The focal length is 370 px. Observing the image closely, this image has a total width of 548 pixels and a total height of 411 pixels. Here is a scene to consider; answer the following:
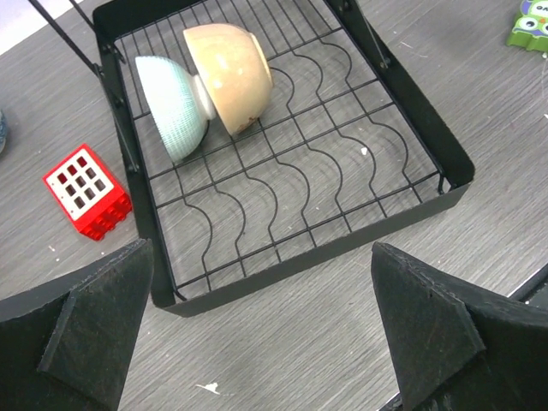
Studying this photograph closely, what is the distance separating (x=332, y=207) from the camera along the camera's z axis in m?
0.38

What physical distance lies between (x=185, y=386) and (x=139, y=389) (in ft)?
0.15

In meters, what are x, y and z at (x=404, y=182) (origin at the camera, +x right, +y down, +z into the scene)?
(0.132, -0.023, 0.376)

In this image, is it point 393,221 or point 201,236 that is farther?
point 201,236

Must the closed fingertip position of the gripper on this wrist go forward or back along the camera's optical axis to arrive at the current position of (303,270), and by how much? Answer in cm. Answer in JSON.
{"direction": "forward", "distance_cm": 20.1}

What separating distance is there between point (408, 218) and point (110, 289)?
0.906ft

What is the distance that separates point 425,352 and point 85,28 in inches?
25.41

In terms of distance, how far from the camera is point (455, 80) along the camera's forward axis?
0.41 m

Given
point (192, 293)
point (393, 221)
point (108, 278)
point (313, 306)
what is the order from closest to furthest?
point (108, 278) < point (393, 221) < point (313, 306) < point (192, 293)

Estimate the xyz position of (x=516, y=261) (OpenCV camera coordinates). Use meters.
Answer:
(0.215, 0.050, 0.329)

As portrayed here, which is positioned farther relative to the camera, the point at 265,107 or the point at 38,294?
the point at 265,107

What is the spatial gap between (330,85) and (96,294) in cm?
37.2

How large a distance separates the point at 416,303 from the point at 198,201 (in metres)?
0.33

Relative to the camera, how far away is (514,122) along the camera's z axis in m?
0.38

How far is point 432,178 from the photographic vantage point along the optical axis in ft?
1.22

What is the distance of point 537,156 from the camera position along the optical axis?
0.36m

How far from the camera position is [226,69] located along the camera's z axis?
0.33m

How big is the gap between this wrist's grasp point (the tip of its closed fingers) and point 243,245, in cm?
23.2

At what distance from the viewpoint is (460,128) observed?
390 mm

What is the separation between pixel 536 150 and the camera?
366 mm

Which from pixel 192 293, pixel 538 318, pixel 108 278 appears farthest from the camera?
pixel 192 293

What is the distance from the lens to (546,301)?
312 mm

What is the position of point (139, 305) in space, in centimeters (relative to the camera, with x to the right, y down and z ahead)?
(-4.9, 3.7, 13.5)

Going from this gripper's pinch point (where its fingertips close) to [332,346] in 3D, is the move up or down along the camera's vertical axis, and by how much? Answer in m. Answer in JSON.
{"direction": "down", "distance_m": 0.106}

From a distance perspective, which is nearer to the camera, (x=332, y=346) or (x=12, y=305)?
(x=12, y=305)

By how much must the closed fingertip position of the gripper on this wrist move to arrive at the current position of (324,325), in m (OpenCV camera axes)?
(0.051, 0.090, 0.186)

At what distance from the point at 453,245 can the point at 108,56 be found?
44.9 cm
